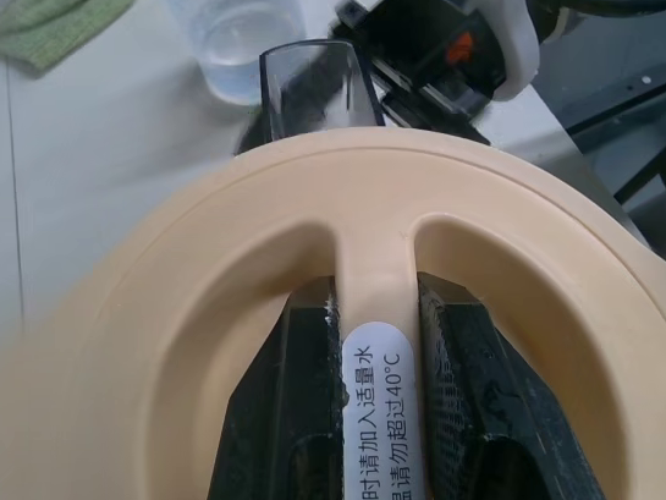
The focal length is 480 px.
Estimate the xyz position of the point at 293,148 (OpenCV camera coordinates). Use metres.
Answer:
(-0.010, -0.024, 0.114)

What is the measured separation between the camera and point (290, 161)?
0.11m

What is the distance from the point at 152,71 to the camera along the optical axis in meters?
0.38

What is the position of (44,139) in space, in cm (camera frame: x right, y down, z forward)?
(-22.4, -8.6, 36.5)

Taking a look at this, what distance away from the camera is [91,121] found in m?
0.37

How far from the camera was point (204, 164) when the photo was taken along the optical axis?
33.8cm

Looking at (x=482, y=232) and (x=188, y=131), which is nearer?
(x=482, y=232)

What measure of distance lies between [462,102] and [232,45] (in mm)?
232

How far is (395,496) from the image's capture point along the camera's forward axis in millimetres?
71

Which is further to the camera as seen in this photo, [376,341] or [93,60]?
[93,60]

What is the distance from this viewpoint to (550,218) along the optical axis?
102mm

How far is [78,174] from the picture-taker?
1.144 feet

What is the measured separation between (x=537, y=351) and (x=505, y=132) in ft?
0.81

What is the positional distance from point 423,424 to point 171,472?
0.05 metres

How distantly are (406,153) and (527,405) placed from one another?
0.07m

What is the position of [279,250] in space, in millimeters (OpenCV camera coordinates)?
(-11, 0, 101)

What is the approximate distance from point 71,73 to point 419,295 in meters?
0.41

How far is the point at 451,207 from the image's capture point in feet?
0.33

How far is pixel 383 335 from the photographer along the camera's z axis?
0.09 metres

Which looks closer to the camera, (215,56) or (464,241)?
(464,241)

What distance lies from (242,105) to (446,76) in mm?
193
